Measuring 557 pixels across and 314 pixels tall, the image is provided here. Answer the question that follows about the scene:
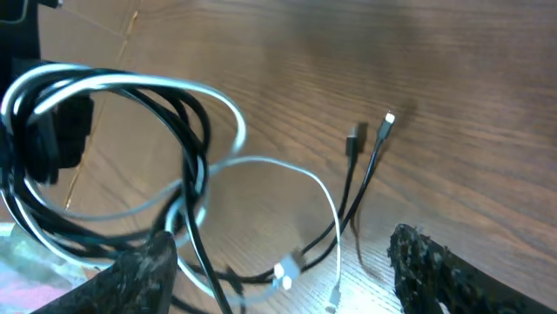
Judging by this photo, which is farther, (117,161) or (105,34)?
(105,34)

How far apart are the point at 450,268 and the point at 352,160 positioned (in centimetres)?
24.9

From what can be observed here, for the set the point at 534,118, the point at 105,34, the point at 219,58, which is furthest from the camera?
the point at 105,34

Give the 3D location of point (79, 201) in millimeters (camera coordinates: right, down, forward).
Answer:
(-550, 129, 785)

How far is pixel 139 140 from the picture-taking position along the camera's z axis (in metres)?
0.635

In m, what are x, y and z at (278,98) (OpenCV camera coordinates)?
(0.004, -0.081, 0.401)

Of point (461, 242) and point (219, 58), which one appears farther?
point (219, 58)

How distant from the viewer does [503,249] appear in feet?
0.723

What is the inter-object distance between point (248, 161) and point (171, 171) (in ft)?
0.645

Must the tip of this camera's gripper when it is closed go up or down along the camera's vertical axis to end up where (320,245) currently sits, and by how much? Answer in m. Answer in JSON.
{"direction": "down", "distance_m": 0.066}

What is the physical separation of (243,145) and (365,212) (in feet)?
0.681

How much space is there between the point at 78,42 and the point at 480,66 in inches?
34.50

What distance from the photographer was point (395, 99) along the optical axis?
29.8 cm

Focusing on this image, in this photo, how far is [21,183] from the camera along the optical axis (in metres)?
0.116

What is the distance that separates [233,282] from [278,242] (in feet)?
0.303

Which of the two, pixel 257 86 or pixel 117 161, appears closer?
pixel 257 86

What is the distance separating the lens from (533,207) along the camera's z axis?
21.5 centimetres

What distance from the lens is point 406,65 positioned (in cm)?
29.8

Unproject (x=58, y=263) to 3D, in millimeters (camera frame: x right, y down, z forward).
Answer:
(-689, 342, 887)

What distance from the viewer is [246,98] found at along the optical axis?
44.2 centimetres

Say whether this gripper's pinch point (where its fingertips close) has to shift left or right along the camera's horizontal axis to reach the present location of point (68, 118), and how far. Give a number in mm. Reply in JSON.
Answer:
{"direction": "left", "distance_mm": 138}

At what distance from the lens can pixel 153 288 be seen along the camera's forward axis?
8.0 cm

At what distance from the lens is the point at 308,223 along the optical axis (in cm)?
33.1

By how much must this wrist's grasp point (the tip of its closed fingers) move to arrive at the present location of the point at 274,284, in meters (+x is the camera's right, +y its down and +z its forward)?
(-0.001, 0.121, 0.245)

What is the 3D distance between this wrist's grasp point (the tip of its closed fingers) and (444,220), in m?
0.216

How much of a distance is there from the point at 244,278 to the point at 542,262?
0.987 feet

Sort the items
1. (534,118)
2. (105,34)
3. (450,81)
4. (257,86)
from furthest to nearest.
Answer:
(105,34)
(257,86)
(450,81)
(534,118)
